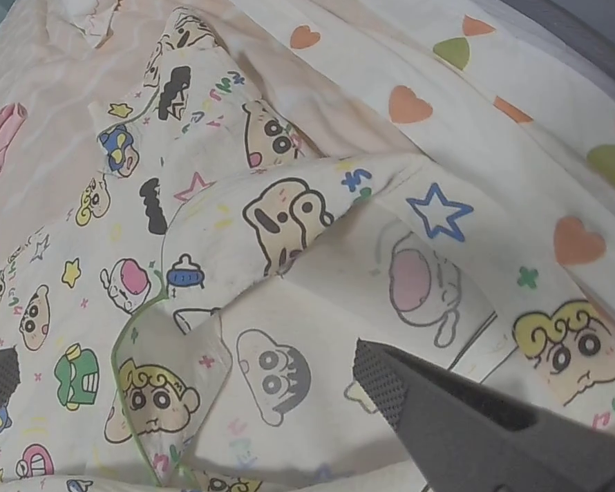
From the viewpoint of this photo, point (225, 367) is 7.6 in away.
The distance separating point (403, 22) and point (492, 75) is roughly 2.8 in.
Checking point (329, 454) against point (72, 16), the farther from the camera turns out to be point (72, 16).
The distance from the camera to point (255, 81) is 8.5 in.
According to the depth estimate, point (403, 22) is 8.4 in from the camera.
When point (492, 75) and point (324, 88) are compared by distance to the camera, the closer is point (492, 75).
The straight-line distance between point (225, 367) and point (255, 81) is 6.9 in.
